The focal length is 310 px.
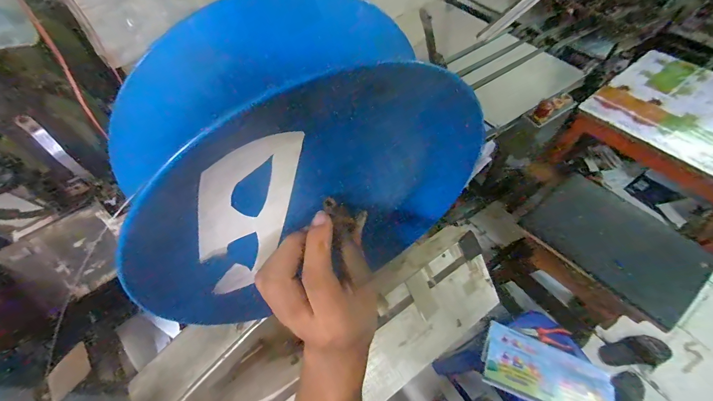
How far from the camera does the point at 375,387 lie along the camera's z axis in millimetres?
623

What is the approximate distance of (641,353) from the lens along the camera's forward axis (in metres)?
1.290

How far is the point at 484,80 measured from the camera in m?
1.324

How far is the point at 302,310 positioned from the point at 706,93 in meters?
1.523

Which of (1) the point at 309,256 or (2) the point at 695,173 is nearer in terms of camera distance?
(1) the point at 309,256

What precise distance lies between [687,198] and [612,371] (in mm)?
872

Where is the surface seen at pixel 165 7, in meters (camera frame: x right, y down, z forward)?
(-0.599, -0.607, 0.986)

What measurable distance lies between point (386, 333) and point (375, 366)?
0.065 metres

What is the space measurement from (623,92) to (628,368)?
1065 mm

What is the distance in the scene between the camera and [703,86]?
1059mm

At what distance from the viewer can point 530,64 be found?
111.8 cm

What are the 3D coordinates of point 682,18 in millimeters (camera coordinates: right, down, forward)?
(1124, -628, 1085)

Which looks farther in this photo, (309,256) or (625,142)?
(625,142)

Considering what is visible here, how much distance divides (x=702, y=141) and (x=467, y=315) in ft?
2.970

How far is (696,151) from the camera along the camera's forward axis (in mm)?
916

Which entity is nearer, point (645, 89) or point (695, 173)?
point (695, 173)

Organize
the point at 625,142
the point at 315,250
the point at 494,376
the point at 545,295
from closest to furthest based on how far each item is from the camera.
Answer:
the point at 315,250 < the point at 494,376 < the point at 625,142 < the point at 545,295

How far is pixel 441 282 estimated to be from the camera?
2.205 feet

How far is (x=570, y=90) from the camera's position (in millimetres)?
1053

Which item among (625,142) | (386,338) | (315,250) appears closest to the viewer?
(315,250)

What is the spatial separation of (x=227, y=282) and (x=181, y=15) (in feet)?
3.669

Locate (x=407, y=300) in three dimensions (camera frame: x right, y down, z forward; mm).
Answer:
(104, 204, 639)

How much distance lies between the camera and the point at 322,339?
0.722ft
